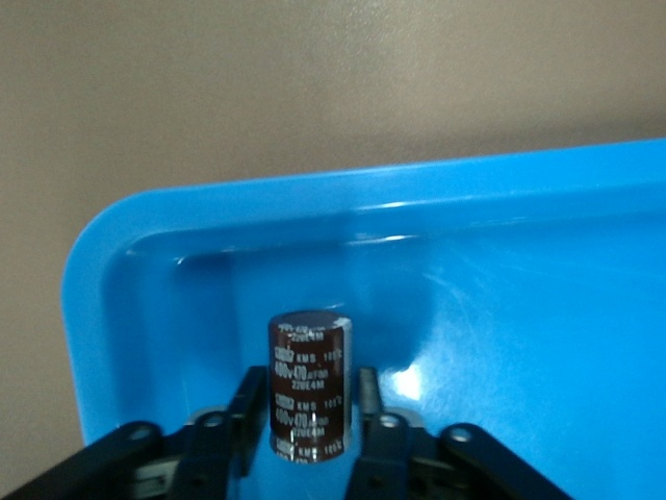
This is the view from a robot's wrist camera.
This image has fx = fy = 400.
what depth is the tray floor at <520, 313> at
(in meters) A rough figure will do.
0.16m
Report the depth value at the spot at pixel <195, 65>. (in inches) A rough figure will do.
6in
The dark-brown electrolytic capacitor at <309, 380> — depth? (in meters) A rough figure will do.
0.13m
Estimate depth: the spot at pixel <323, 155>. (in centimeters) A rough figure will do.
15cm
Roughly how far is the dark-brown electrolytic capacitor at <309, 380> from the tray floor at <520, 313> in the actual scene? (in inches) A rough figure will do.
3in
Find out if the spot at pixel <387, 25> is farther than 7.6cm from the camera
yes
